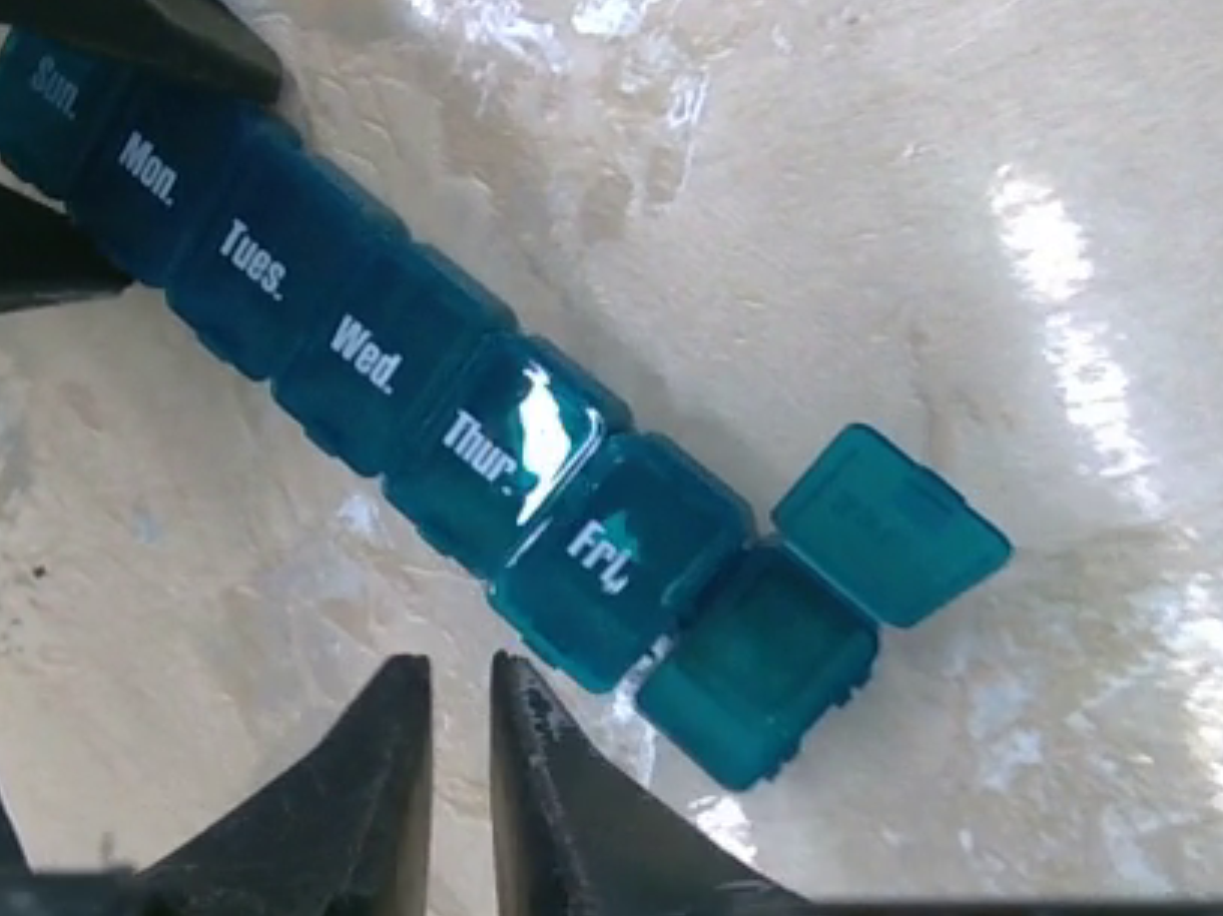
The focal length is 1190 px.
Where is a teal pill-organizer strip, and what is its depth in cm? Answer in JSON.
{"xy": [614, 551], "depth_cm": 20.1}
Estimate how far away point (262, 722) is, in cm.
26.3
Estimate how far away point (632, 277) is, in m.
0.219
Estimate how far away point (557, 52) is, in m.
0.217
